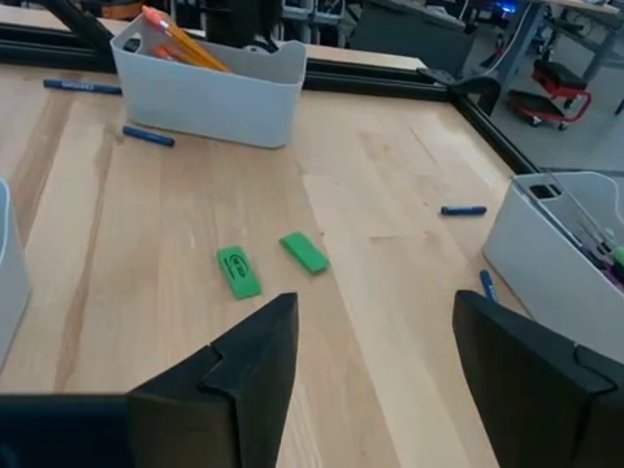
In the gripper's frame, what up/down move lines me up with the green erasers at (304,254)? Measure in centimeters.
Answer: Down 8.7 centimeters
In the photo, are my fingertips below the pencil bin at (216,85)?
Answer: Yes
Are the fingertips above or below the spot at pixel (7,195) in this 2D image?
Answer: Below
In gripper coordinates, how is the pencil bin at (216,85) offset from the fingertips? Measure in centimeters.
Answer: Left 13.1 centimeters; up 4.9 centimeters; forward 35.1 centimeters
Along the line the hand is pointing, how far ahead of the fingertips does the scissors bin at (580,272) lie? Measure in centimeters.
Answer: 19.4 centimeters
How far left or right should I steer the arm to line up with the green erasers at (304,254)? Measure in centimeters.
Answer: Left 3.7 centimeters
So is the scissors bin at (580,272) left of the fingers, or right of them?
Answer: Right
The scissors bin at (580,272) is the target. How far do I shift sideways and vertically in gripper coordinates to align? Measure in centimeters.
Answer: Right 17.7 centimeters; down 8.3 centimeters
